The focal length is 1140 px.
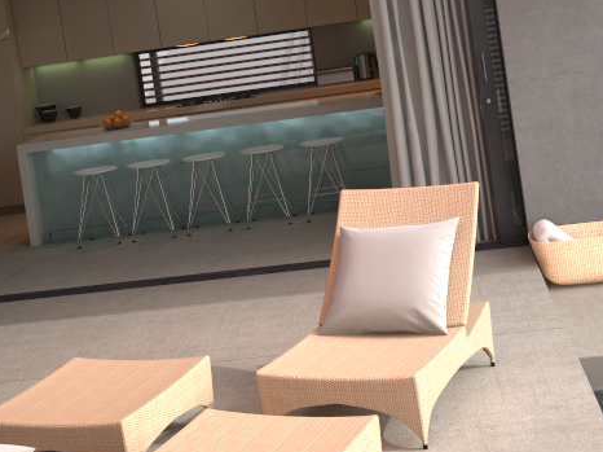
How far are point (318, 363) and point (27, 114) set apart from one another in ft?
26.6

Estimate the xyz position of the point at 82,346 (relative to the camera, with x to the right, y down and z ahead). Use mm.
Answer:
(-1264, 685, 6711)

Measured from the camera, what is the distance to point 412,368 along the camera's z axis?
462cm

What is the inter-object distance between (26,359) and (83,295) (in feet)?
4.67

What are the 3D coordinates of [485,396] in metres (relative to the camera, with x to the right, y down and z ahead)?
(0.78, 0.71, 5.06)

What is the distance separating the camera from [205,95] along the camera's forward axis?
12.5m

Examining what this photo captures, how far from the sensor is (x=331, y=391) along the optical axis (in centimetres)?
468

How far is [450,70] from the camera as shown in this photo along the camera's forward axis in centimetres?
768

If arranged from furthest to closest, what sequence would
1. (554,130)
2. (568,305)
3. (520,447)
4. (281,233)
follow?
(281,233)
(554,130)
(568,305)
(520,447)

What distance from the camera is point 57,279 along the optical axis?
28.1ft

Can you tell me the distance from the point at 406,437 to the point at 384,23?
11.9 feet

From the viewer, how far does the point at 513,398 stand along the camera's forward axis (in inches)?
197

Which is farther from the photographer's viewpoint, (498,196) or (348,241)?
(498,196)

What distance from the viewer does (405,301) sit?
5100 millimetres

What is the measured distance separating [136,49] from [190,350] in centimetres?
627

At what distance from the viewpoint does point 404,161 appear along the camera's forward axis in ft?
25.7

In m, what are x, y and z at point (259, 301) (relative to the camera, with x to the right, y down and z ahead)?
(-0.26, 0.45, 7.19)

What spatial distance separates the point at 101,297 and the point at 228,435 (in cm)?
384

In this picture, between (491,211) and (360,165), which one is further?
(360,165)

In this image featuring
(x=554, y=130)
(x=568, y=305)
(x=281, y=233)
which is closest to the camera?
(x=568, y=305)

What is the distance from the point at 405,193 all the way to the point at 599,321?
155 cm

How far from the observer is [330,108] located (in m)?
9.59

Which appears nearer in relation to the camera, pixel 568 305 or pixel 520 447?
pixel 520 447
